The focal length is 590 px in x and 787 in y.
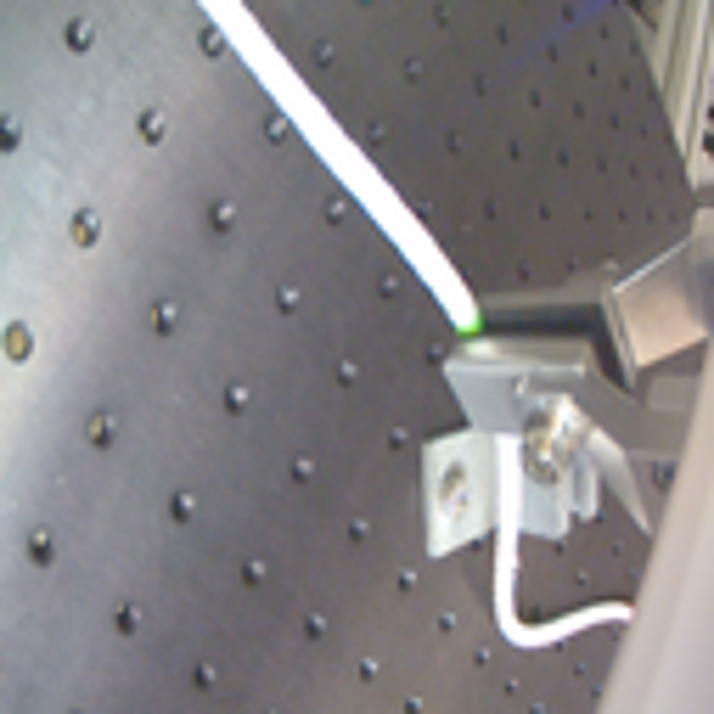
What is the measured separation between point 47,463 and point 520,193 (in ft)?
0.576

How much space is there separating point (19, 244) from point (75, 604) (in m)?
0.061

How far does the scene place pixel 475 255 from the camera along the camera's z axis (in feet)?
0.655

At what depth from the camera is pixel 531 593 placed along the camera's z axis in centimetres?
22.2

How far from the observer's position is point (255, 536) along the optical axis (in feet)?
0.487

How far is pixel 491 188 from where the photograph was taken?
20.6cm

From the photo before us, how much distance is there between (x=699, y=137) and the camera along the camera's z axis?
0.669 metres

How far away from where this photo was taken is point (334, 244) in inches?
6.43

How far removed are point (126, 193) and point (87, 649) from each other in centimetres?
8.0

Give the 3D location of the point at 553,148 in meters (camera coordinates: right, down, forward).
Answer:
(0.082, -0.065, 0.231)

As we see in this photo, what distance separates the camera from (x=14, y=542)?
111 millimetres

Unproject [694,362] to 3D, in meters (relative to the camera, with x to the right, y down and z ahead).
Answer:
(0.197, 0.002, 0.309)

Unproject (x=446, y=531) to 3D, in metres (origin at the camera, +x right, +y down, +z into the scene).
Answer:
(0.030, 0.043, 0.189)

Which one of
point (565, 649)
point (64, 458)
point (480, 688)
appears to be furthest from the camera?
point (565, 649)

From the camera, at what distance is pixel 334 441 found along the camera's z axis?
6.45 inches

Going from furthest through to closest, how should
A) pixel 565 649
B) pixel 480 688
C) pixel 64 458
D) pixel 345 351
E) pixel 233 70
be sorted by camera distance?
pixel 565 649
pixel 480 688
pixel 345 351
pixel 233 70
pixel 64 458

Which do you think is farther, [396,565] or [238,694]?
[396,565]

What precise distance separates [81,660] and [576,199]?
225 millimetres

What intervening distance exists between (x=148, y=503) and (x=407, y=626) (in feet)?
0.299

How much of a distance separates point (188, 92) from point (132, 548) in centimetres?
8.4

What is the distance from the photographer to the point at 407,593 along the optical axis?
18.1 cm

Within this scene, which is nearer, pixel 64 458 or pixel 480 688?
pixel 64 458
